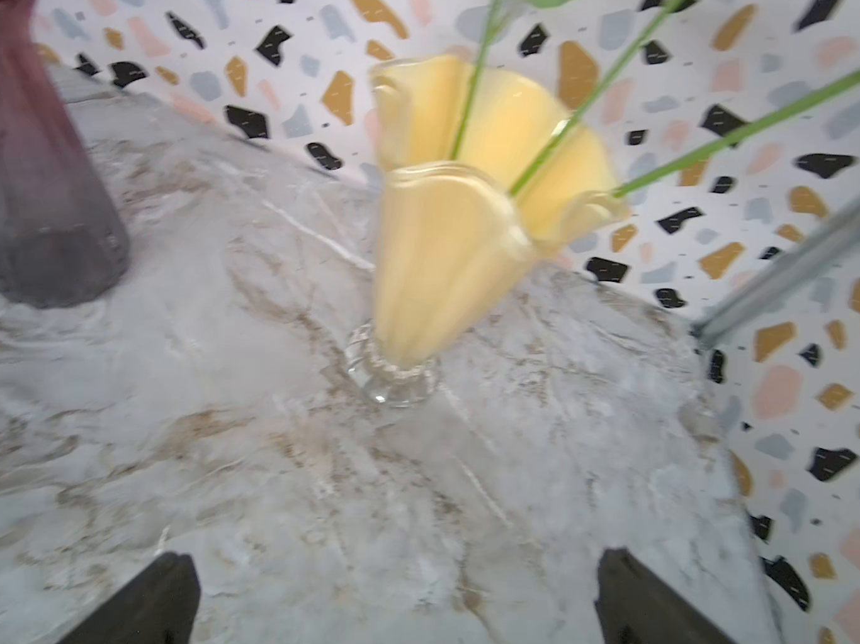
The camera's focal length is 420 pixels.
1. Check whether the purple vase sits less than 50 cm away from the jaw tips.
Yes
